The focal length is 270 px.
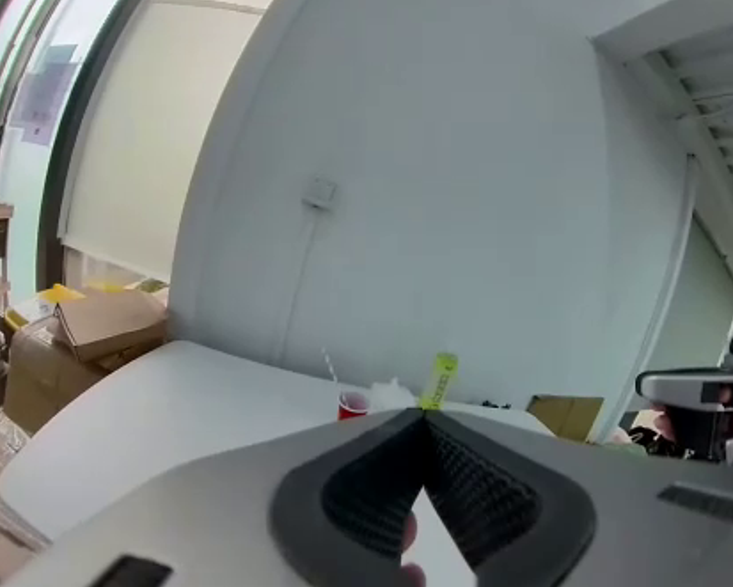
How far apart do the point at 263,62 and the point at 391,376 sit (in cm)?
102.6

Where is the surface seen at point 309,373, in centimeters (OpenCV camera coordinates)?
(-18.2, 25.0, 83.8)

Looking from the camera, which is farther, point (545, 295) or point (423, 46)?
point (545, 295)

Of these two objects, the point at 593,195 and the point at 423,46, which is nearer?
the point at 423,46

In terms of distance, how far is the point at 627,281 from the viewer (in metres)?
0.957

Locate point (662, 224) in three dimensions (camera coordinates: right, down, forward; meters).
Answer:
(1.653, -0.400, 0.923)

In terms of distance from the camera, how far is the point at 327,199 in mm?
717

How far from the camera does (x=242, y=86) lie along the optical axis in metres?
0.613

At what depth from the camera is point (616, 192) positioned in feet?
2.728

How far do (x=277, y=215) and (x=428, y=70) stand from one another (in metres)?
0.630

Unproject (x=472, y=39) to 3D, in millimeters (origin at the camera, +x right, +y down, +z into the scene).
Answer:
(310, -855, 637)

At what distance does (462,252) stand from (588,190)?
65.3 centimetres

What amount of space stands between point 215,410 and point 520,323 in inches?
38.66

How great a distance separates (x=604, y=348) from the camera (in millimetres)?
1026

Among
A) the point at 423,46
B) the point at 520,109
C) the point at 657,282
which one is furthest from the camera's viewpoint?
the point at 657,282

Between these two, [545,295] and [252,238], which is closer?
[252,238]

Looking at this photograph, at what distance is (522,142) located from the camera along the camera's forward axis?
2.432 feet

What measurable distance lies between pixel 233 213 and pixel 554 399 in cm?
147.8

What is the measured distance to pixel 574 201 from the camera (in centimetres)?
81.5

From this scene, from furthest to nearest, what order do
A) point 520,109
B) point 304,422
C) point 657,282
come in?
point 657,282 → point 520,109 → point 304,422

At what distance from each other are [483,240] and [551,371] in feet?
2.324

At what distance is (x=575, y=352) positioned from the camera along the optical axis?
0.990m

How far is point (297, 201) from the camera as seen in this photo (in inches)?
28.39
